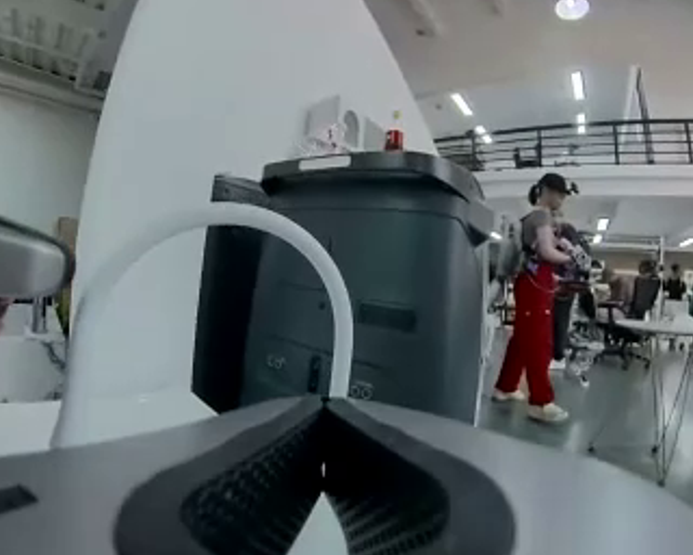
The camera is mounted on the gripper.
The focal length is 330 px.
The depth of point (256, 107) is 1.53 metres.
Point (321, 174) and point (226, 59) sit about 0.36 metres from each other.
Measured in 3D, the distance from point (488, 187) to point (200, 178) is 5.65 metres.
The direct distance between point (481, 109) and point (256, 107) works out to 5.35 metres.
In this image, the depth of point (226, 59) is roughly 0.63 metres.
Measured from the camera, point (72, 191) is 2.92 metres away.
